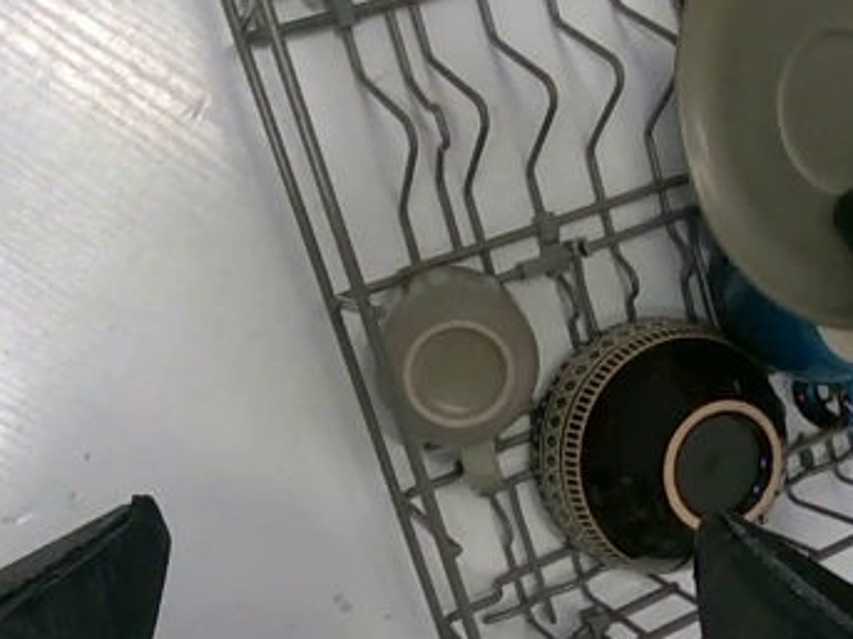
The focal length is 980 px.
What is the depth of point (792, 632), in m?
0.104
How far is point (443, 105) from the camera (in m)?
0.391
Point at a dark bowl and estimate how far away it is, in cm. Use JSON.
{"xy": [657, 441], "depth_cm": 37.1}
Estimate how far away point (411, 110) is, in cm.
38.7
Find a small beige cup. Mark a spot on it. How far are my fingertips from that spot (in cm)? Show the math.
Where the fingertips would meet: pixel (427, 527), depth ≈ 14.9 cm
Small beige cup: pixel (456, 356), depth ≈ 34.7 cm
Forward = object depth − fingertip depth = 34.7 − 14.9 = 19.8 cm
Right of the fingertips ≈ 0.2 cm
Down from the fingertips ≈ -3.7 cm
Distance = √(forward² + right² + down²) = √(19.8² + 0.2² + (-3.7)²) = 20.1 cm
